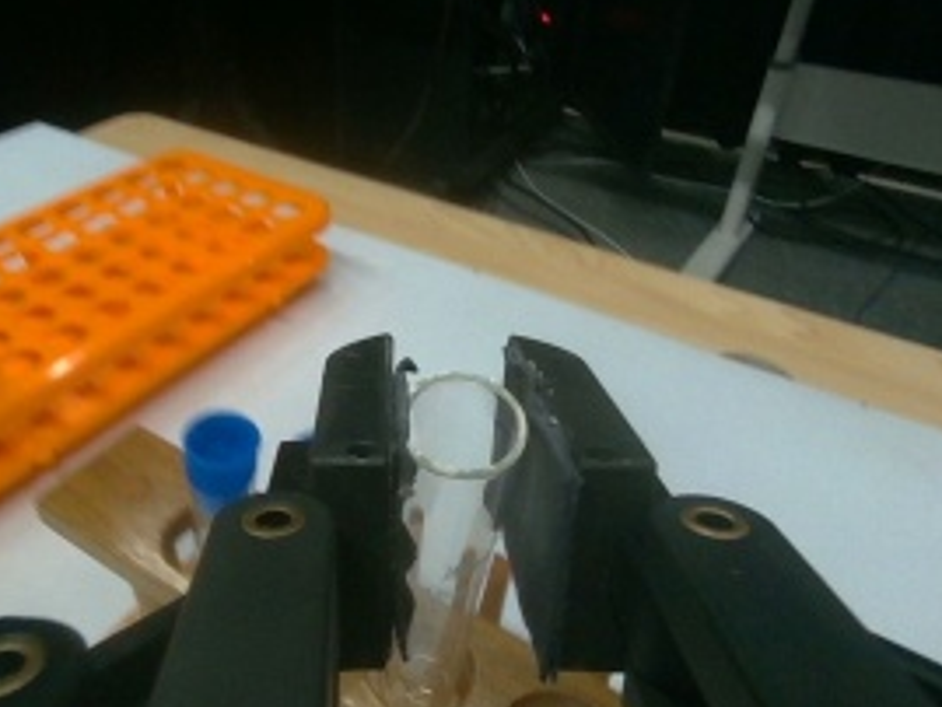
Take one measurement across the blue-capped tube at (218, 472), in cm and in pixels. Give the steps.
Actual size ≈ 1.4 cm
Edge pixels: (187, 477), (253, 468)
Apparent size = √((253 − 187)² + (477 − 468)²) = 67 px
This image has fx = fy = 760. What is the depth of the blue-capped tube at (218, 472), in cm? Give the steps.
Distance from the camera = focal length × actual size ÷ apparent size = 760 × 1.4 ÷ 67 = 15.9 cm
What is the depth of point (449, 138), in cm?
159.8
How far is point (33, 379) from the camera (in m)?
0.288
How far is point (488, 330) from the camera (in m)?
0.390
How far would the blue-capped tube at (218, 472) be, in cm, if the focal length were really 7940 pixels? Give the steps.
Distance from the camera = focal length × actual size ÷ apparent size = 7940 × 1.4 ÷ 67 = 165.9 cm
